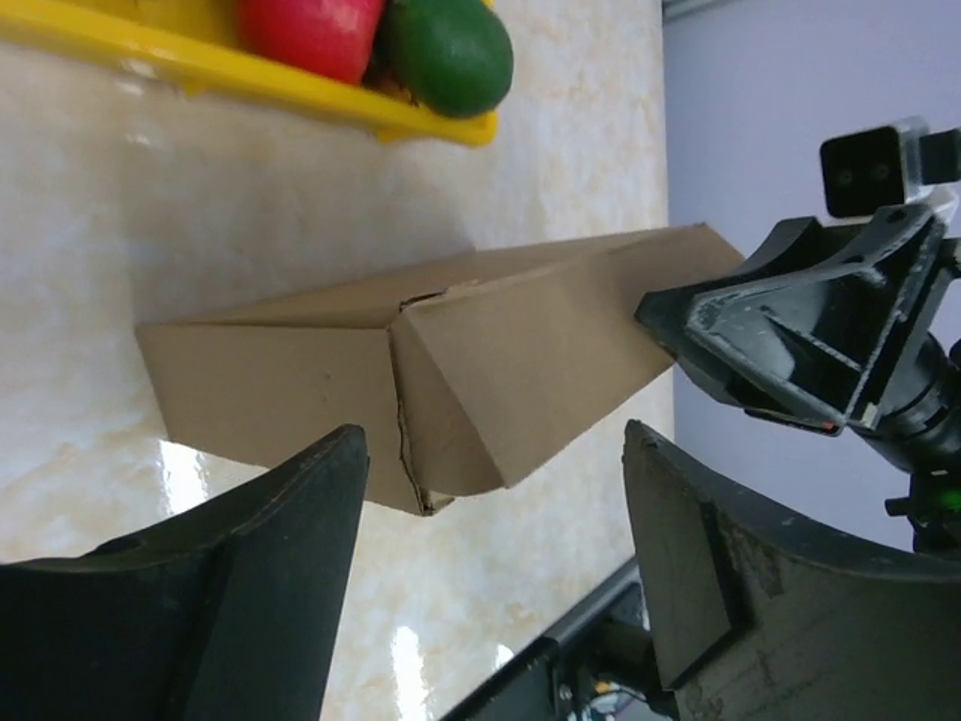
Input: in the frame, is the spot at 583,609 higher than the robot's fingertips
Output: No.
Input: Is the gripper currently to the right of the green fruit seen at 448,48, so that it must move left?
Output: Yes.
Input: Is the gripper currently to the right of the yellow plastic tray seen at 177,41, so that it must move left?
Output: Yes.
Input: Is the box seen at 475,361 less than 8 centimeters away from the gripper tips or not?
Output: Yes.
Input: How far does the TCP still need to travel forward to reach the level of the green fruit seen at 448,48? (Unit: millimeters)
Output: About 234 millimeters.
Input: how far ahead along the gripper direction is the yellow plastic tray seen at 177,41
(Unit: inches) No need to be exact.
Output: About 7 inches.
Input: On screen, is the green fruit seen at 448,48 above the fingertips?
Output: Yes.
